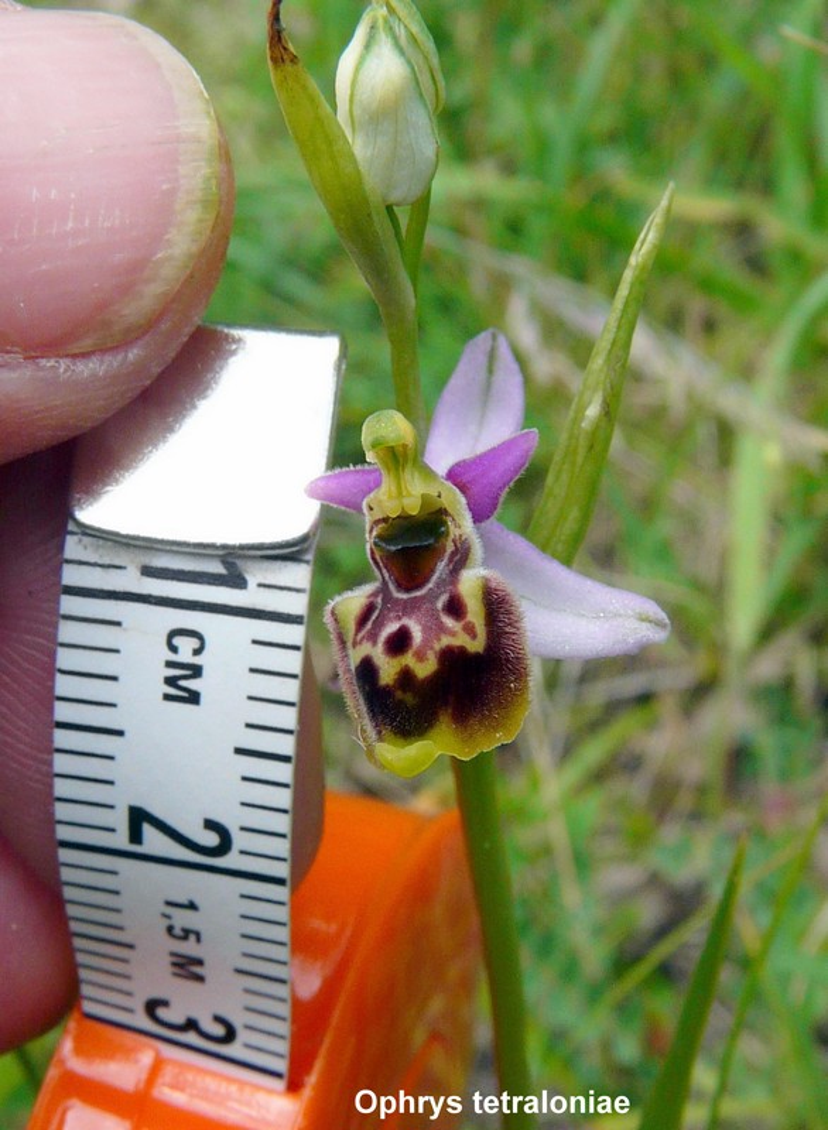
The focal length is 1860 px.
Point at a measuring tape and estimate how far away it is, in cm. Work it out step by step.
Pixel: (190, 691)
Edges: (173, 1047), (212, 329)
Size in pixels = √((212 − 173)² + (1047 − 329)²) = 719 px
Actual size ≈ 2.8 cm
Distance from the camera = focal length × actual size / size in pixels = 1860 × 2.8 / 719 = 7.2 cm
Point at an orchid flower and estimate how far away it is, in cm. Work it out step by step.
Pixel: (459, 577)
Edges: (459, 754), (481, 335)
Size in pixels = √((481 − 459)² + (754 − 335)²) = 420 px
Actual size ≈ 1.6 cm
Distance from the camera = focal length × actual size / size in pixels = 1860 × 1.6 / 420 = 7.1 cm
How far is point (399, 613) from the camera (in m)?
0.073
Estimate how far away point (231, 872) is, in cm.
7.1
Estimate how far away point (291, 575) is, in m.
0.070
